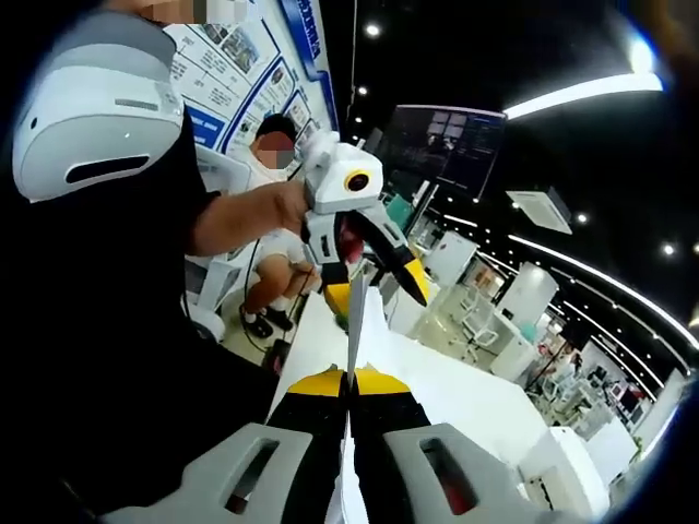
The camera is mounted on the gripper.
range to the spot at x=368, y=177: 0.21 m
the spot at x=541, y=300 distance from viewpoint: 4.24 m
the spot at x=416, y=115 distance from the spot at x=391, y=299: 1.69 m
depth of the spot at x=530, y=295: 4.61 m
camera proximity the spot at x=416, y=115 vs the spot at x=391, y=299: the spot at x=416, y=115
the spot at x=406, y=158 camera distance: 0.88 m
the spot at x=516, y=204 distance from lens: 3.01 m
